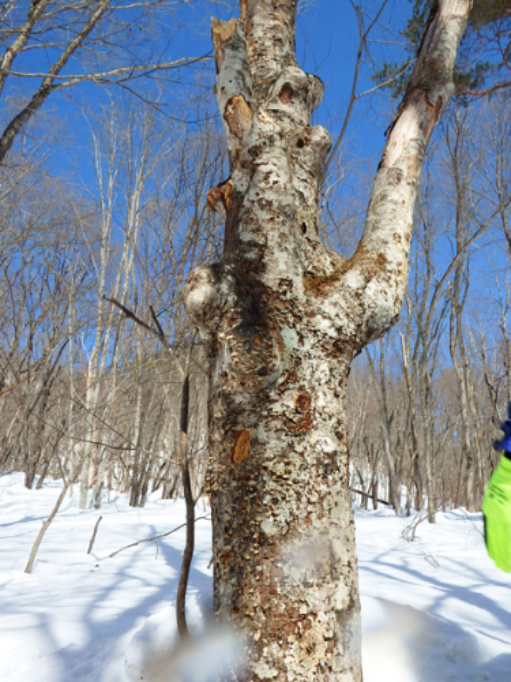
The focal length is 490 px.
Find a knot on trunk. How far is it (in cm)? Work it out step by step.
Location: (207, 296)
Edges: (202, 332), (214, 263)
Size in pixels = √((214 − 202)² + (332 − 263)²) = 70 px
Physical size ≈ 15.0 cm
Depth = focal length × physical size ÷ size in pixels = 490 × 15.0 ÷ 70 = 105.0 cm
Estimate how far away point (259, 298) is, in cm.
104.9
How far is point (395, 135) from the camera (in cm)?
132.4
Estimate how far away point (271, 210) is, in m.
1.087
